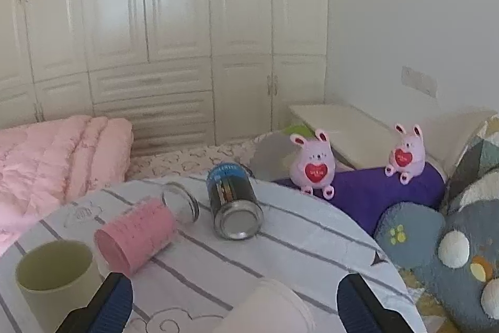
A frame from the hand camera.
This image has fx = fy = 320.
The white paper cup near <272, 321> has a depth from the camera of 0.252 meters.
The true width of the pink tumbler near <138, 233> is 0.064 meters.
